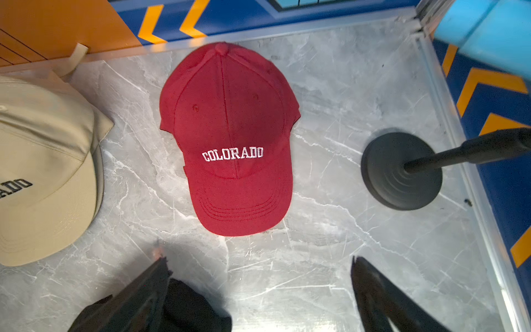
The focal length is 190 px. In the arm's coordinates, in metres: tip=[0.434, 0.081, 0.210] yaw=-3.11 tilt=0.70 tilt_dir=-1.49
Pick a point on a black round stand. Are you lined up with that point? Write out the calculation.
Black round stand: pixel (402, 171)
Going straight down, the gripper lands at: (266, 231)
Gap right in the picture ≈ 0.204 m
Gap up in the picture ≈ 0.081 m
Picture right, in the arm's axes = (cos(yaw), sin(yaw)) = (cos(-3.11), sin(-3.11)) = (-1.000, -0.032)
Picture up, in the arm's axes = (-sin(yaw), cos(yaw)) = (0.032, -1.000)
Move = gap right * picture right + gap up * picture up = 0.204 * (-1.000, -0.032) + 0.081 * (0.032, -1.000) = (-0.201, -0.088) m
New position = tip + move = (0.434, 0.081) + (-0.201, -0.088) = (0.233, -0.007) m
Distance to move = sqrt((-0.201)^2 + (-0.088)^2) = 0.219 m
Lined up (within 0.02 m)? 0.219 >= 0.02, so no
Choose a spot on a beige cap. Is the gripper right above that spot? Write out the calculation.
Beige cap: pixel (43, 172)
Going straight down, the gripper lands at: (266, 231)
Gap right in the picture ≈ -0.315 m
Gap up in the picture ≈ 0.072 m
Picture right, in the arm's axes = (cos(yaw), sin(yaw)) = (cos(-3.11), sin(-3.11)) = (-1.000, -0.032)
Picture up, in the arm's axes = (-sin(yaw), cos(yaw)) = (0.032, -1.000)
Move = gap right * picture right + gap up * picture up = -0.315 * (-1.000, -0.032) + 0.072 * (0.032, -1.000) = (0.317, -0.062) m
New position = tip + move = (0.434, 0.081) + (0.317, -0.062) = (0.751, 0.019) m
Distance to move = sqrt(0.317^2 + (-0.062)^2) = 0.323 m
Lined up (within 0.02 m)? 0.323 >= 0.02, so no
